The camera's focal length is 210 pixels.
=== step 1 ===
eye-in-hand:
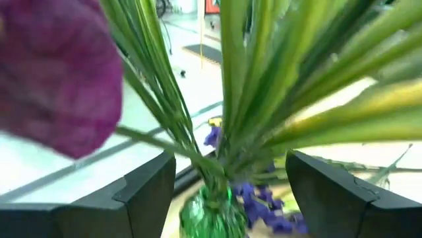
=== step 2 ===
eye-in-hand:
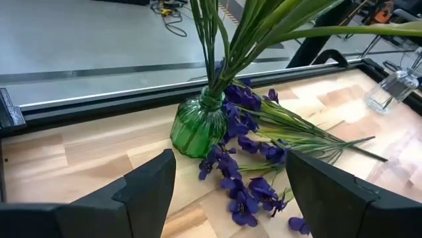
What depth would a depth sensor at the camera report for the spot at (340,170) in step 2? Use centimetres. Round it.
8
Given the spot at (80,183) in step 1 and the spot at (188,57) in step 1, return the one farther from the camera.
spot at (188,57) in step 1
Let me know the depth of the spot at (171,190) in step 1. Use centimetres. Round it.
10
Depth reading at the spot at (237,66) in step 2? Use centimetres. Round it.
19
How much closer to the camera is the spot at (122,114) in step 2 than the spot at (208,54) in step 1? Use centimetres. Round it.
287
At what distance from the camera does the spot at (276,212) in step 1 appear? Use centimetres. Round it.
23
